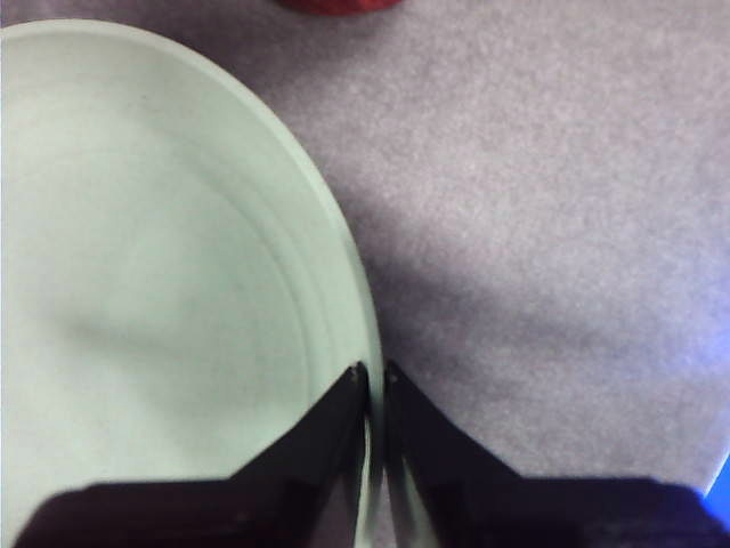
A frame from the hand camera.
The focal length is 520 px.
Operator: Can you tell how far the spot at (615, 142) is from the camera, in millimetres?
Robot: 152
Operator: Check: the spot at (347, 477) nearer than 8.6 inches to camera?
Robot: yes
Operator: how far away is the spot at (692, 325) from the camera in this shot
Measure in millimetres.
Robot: 151
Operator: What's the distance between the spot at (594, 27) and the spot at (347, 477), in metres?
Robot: 0.141
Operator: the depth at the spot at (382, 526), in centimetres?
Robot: 15.7
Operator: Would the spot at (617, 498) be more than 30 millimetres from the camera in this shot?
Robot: yes
